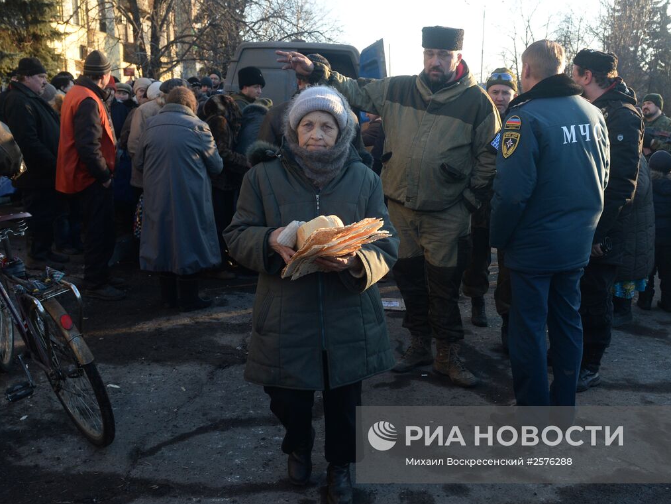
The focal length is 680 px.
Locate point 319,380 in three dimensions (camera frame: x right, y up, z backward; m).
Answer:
(-0.07, -0.56, -2.92)

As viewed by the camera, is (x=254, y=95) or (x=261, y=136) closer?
(x=261, y=136)

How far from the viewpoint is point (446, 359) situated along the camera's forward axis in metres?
4.71

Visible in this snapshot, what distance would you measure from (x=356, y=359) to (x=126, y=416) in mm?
1896

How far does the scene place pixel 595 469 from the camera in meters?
3.51

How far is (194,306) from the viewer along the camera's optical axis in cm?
628

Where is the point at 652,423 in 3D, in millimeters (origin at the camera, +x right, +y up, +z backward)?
(1926, -1039, -4041)

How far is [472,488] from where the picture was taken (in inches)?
131

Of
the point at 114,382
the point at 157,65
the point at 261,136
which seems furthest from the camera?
the point at 157,65

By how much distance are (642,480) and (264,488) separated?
6.26 feet

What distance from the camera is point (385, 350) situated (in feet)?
10.0

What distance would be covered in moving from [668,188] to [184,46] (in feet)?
80.8

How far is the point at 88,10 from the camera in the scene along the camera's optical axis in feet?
64.0

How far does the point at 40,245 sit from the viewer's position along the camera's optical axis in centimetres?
757

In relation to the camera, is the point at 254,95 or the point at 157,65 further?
the point at 157,65

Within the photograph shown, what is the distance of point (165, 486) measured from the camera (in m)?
3.36

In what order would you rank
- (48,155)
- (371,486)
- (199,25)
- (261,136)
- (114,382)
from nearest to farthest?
1. (371,486)
2. (114,382)
3. (261,136)
4. (48,155)
5. (199,25)

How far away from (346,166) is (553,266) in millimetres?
1359

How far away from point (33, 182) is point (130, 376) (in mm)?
3489

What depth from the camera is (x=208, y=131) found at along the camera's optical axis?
6155mm

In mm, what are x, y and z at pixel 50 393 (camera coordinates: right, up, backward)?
(-1849, -919, -4445)

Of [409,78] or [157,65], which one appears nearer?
[409,78]

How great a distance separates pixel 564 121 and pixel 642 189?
1.94 metres
